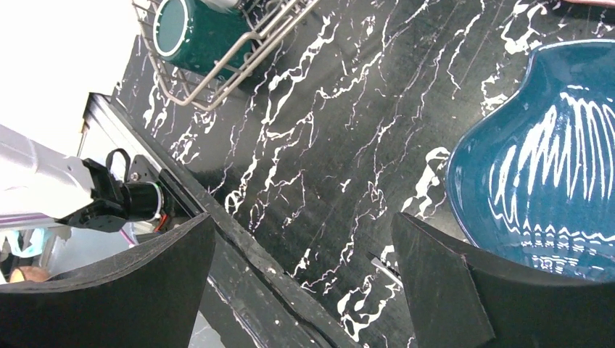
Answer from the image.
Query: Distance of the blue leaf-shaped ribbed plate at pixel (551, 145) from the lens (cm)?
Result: Looks like 23.3 cm.
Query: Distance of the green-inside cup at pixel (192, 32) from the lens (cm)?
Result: Looks like 34.0 cm.
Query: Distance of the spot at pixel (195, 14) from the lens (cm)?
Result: Looks like 33.7 cm.
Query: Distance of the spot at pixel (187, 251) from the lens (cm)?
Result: Looks like 11.4 cm.
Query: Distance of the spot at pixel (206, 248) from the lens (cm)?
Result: Looks like 13.7 cm.
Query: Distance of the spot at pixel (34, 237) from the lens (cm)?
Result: Looks like 73.2 cm.
